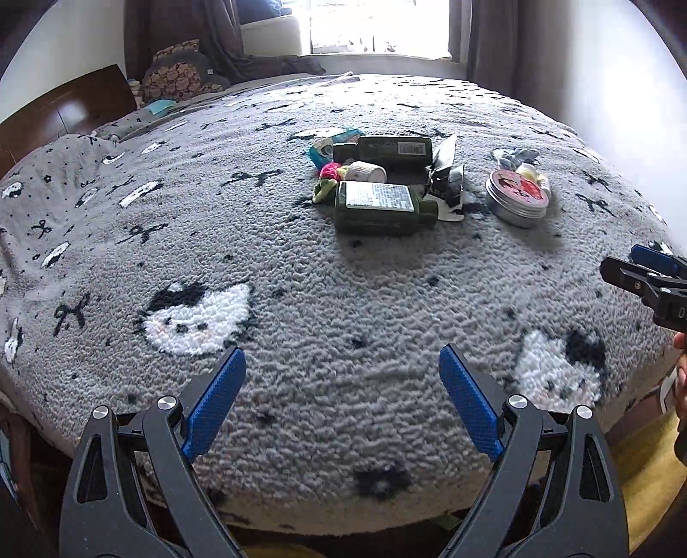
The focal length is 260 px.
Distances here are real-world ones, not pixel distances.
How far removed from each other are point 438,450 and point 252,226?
8.60 inches

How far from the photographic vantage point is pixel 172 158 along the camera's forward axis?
40.3 cm

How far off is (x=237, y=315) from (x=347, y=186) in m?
0.126

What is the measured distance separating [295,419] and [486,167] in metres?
0.347

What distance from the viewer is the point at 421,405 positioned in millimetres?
121

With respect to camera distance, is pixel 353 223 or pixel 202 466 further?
pixel 353 223

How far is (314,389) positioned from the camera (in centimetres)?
12.9

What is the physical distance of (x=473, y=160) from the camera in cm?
30.0

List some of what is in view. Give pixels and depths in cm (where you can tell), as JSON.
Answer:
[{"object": "dark green bottle", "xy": [378, 208], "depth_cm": 18.6}, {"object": "tape roll", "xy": [367, 171], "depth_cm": 21.4}, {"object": "wooden headboard", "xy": [64, 112]}, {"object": "red lid", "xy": [518, 195], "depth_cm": 20.1}, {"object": "grey patterned blanket", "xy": [300, 266], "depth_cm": 18.5}, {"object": "bright window", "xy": [378, 25]}]

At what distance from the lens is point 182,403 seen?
0.070 metres

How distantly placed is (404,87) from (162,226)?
774 mm

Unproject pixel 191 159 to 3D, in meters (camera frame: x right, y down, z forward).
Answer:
(-0.270, -0.206, 0.378)

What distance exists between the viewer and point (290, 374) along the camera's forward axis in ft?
0.440

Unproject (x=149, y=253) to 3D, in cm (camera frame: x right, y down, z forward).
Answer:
(-19.5, -2.3, 21.2)

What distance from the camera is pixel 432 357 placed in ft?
0.441

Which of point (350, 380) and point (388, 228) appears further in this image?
point (388, 228)

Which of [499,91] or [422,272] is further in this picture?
[499,91]

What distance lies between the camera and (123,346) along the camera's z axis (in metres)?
0.145
